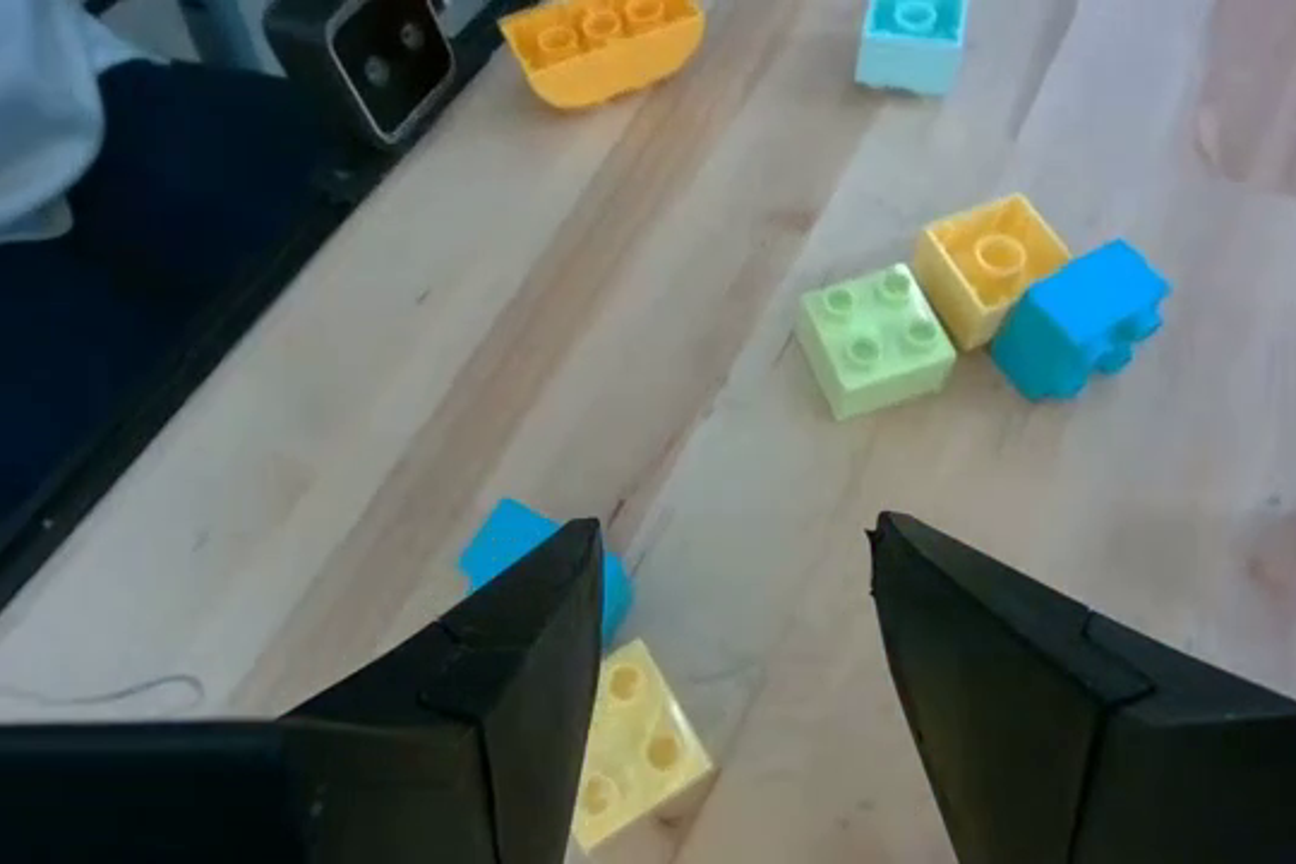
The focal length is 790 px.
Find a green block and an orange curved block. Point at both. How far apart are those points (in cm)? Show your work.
Green block: at (872, 339), depth: about 20.2 cm
Orange curved block: at (596, 46), depth: about 26.0 cm
Offset in the image plane: about 13.0 cm
Depth offset = 26.0 - 20.2 = 5.8 cm
Total distance = sqrt(offset in the image plane^2 + depth offset^2) = sqrt(13.0^2 + 5.8^2) = 14.2 cm
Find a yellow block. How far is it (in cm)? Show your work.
Pixel: (990, 250)
Opposite edges: (934, 303), (1040, 216)
Apparent size = sqrt((1040 - 934)^2 + (303 - 216)^2) = 137 px
True size: about 3.7 cm
Distance = focal length * true size / apparent size = 790 * 3.7 / 137 = 21.3 cm
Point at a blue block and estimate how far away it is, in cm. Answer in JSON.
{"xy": [1086, 313], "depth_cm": 19.3}
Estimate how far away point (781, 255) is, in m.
0.24
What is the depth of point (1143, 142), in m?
0.26
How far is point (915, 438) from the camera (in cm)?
21.4
